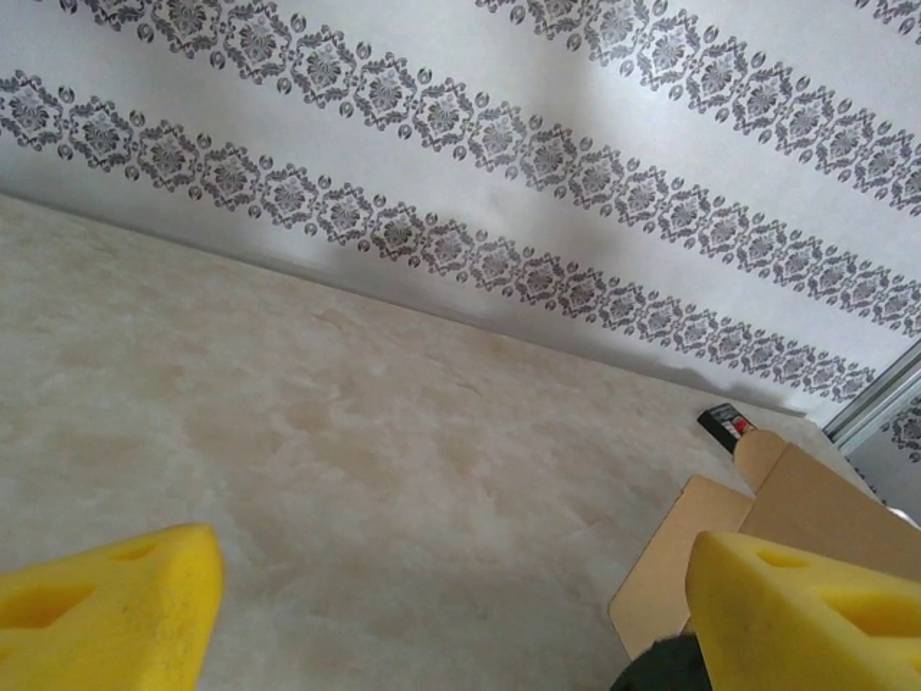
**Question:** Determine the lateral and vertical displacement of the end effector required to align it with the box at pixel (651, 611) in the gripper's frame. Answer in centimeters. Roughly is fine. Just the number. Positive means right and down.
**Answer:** (12, 22)

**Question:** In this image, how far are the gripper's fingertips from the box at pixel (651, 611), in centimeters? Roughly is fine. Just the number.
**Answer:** 31

